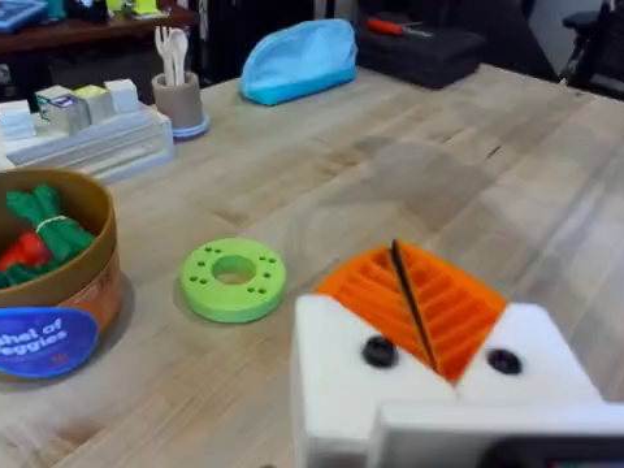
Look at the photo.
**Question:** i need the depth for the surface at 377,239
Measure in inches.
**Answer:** approximately 18.7 in

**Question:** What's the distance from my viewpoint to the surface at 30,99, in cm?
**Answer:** approximately 135.4 cm

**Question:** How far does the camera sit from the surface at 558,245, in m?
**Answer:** approximately 0.494 m

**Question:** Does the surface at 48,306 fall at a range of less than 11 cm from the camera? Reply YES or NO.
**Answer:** NO

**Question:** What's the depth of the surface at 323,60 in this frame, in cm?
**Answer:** approximately 75.0 cm

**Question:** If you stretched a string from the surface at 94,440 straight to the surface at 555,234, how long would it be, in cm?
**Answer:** approximately 46.4 cm

